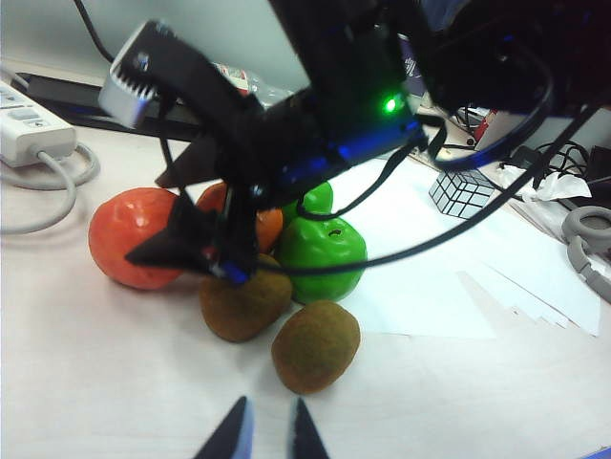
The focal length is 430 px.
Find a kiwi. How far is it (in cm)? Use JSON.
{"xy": [315, 346], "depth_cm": 28.5}
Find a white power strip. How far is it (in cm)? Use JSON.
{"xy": [31, 129], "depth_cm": 36.6}
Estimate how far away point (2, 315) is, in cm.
27.6
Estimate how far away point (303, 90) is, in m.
0.252
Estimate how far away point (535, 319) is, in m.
0.494
